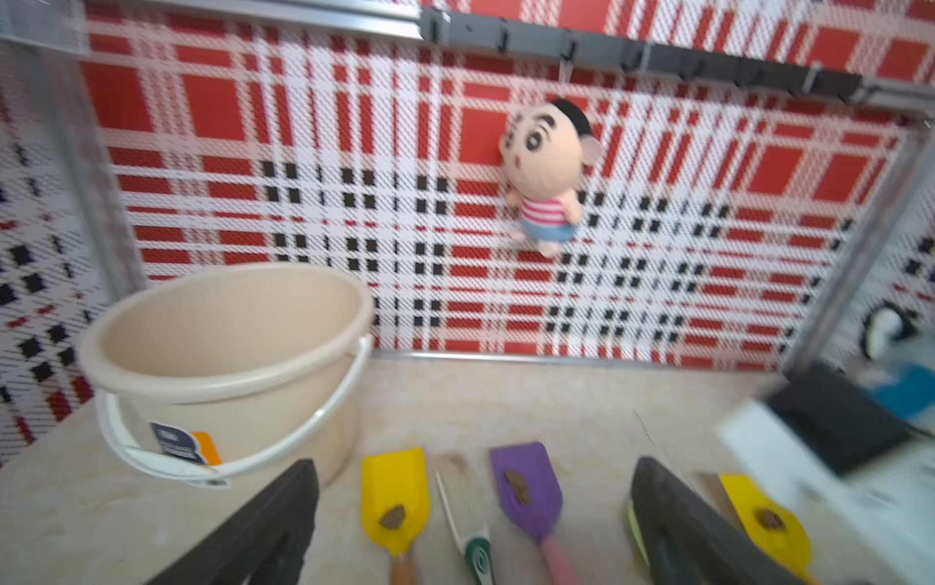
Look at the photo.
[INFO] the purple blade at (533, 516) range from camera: 347 millimeters.
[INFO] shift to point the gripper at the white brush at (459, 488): 15 millimeters left, then 269 millimeters down.
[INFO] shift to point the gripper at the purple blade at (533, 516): 65 millimeters right, then 269 millimeters down.
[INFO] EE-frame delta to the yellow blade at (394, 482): 84 millimeters left, then 247 millimeters down, then 167 millimeters forward.
